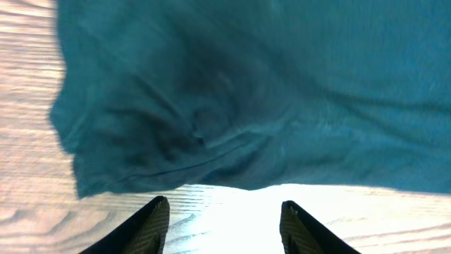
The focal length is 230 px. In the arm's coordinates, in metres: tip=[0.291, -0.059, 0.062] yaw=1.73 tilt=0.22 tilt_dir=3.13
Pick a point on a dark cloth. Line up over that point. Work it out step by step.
Dark cloth: at (244, 94)
Going straight down, the gripper lands at: (221, 149)
Error right in the picture ≈ 0.017 m
Error up in the picture ≈ 0.040 m
Picture right, in the arm's axes = (cos(yaw), sin(yaw)) = (cos(1.73), sin(1.73)) = (-0.159, 0.987)
Picture up, in the arm's axes = (-sin(yaw), cos(yaw)) = (-0.987, -0.159)
Move = error right × picture right + error up × picture up = 0.017 × (-0.159, 0.987) + 0.040 × (-0.987, -0.159) = (-0.042, 0.010) m
New position = tip + move = (0.291, -0.059) + (-0.042, 0.010) = (0.249, -0.049) m
Length of the move = √((-0.042)² + 0.010²) = 0.043 m
Lined up before moving (within 0.02 m)? 0.043 ≥ 0.02, so no
